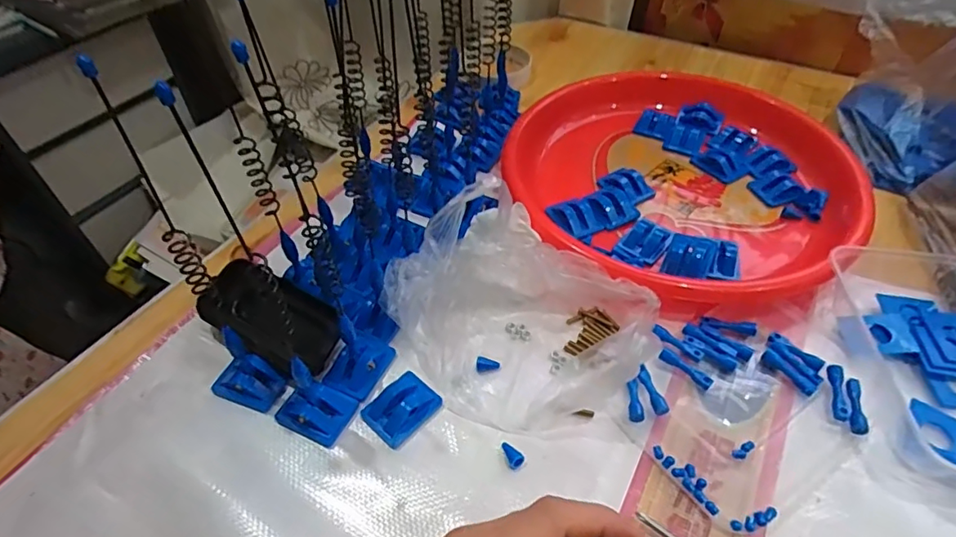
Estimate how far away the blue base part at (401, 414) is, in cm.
35.1
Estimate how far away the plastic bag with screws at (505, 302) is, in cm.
37.2
